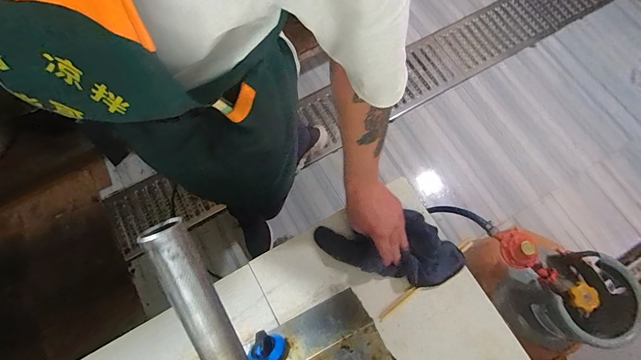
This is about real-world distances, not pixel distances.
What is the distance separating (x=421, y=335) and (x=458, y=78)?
1359 millimetres

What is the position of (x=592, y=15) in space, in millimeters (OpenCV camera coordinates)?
(1431, -863, 1729)

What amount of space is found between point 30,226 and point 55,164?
0.874ft

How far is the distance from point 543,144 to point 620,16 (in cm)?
89.8

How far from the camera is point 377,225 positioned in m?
0.541

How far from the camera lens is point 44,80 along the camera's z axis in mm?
278

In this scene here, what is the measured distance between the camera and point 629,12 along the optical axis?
171.1 cm

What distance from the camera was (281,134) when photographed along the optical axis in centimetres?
56.1

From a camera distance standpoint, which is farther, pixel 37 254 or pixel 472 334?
pixel 37 254

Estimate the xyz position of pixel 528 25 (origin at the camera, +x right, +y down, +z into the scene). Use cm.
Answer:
(108.4, -80.5, 171.8)

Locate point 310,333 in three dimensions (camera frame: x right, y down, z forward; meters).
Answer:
(-0.015, 0.236, 0.506)

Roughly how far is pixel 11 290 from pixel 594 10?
3.051 meters

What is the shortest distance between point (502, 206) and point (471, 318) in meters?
0.968

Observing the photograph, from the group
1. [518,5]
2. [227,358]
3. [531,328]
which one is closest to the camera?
[227,358]

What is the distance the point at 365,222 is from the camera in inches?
21.69

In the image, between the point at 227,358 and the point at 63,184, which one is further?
the point at 63,184

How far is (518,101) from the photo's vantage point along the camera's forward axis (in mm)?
1560

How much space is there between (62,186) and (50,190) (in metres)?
0.042

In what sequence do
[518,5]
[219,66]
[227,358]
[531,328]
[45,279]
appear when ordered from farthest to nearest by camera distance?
[518,5]
[45,279]
[531,328]
[219,66]
[227,358]

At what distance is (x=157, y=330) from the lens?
1.907 feet

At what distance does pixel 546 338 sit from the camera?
0.744 meters

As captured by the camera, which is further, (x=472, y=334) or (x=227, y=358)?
(x=472, y=334)

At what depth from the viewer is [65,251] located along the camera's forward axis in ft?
4.441
